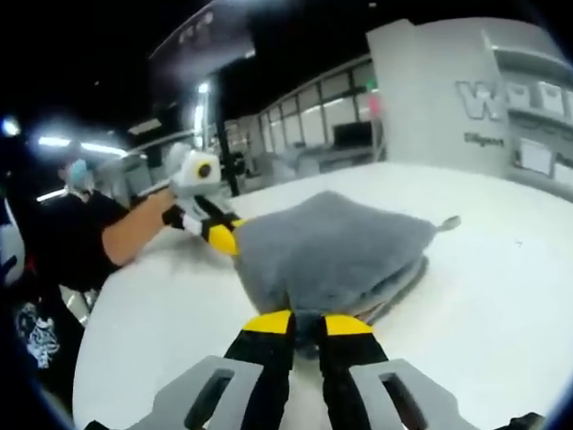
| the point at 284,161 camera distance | 252 cm |
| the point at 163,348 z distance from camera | 13 cm |
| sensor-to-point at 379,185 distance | 52 cm |
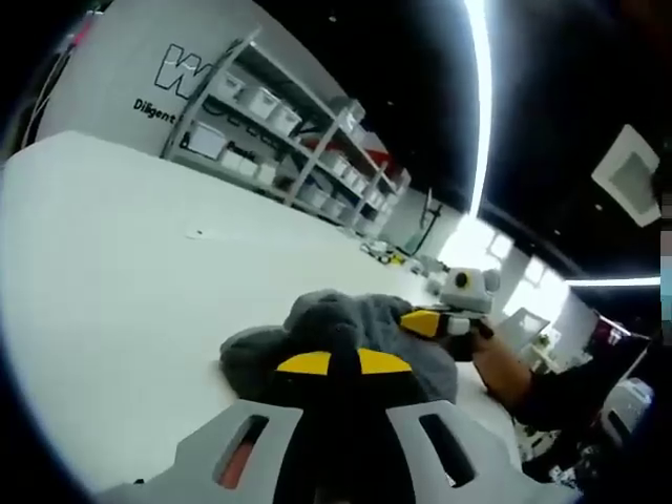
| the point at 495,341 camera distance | 27 cm |
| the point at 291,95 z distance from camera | 212 cm |
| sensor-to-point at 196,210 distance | 39 cm |
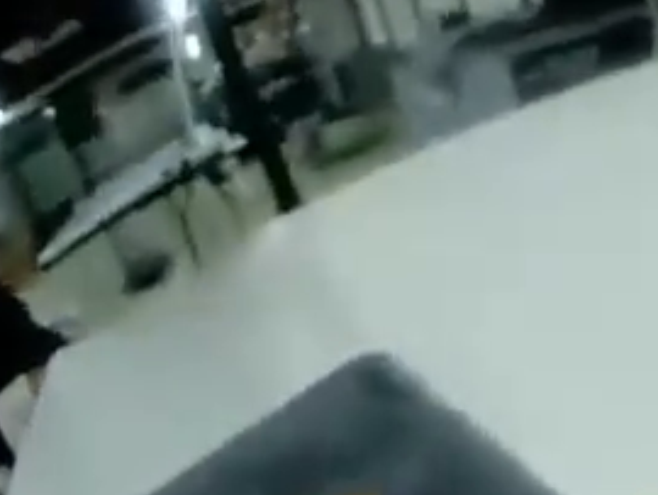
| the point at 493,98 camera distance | 210 cm |
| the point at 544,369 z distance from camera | 24 cm |
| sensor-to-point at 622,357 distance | 22 cm |
